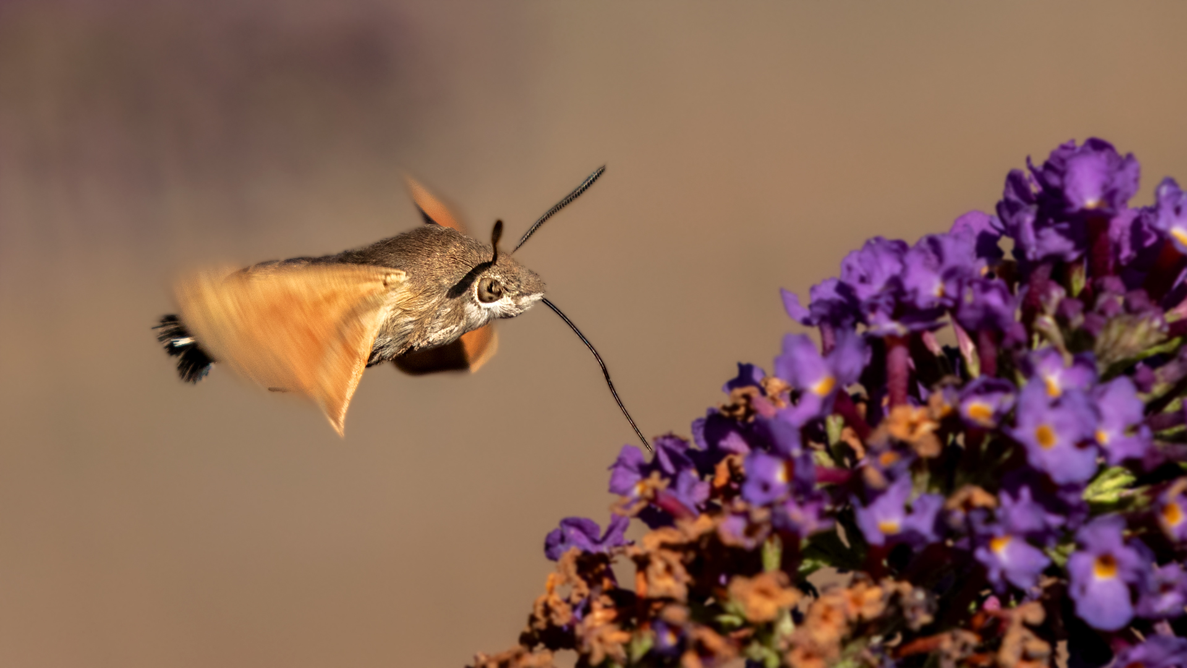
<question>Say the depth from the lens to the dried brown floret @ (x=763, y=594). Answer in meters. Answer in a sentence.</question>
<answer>The dried brown floret @ (x=763, y=594) lies at roughly 0.14 meters from the camera.</answer>
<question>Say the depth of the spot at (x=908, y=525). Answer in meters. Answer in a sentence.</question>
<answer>The spot at (x=908, y=525) lies at roughly 0.14 meters from the camera.</answer>
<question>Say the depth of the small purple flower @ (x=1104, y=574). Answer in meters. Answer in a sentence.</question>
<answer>The small purple flower @ (x=1104, y=574) lies at roughly 0.13 meters from the camera.</answer>
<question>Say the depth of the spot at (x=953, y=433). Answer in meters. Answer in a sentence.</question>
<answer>The spot at (x=953, y=433) lies at roughly 0.14 meters from the camera.</answer>
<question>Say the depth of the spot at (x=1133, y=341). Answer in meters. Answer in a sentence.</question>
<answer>The spot at (x=1133, y=341) lies at roughly 0.14 meters from the camera.</answer>
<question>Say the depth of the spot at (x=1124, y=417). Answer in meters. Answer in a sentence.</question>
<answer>The spot at (x=1124, y=417) lies at roughly 0.13 meters from the camera.</answer>
